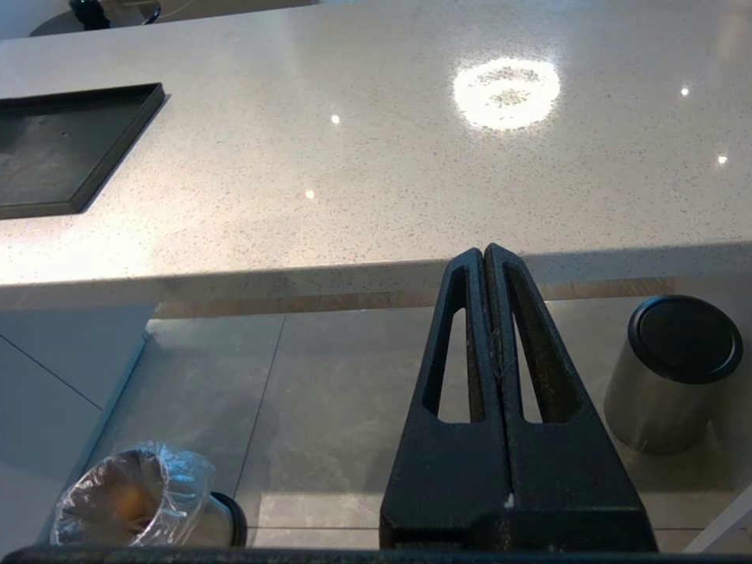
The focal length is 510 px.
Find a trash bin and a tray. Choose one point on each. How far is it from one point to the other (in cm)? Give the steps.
Trash bin: pixel (144, 502), depth ≈ 96.4 cm
Tray: pixel (32, 150), depth ≈ 60.7 cm
Gap in the image plane ≈ 58.9 cm
Depth gap = 96.4 - 60.7 = 35.7 cm
Straight-line distance = sqrt(gap in the image plane^2 + depth gap^2) = sqrt(58.9^2 + 35.7^2) = 68.9 cm
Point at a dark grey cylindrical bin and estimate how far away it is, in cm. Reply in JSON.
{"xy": [680, 355], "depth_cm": 90.8}
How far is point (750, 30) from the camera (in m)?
0.607
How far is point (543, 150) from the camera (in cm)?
49.7
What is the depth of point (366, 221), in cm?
45.8
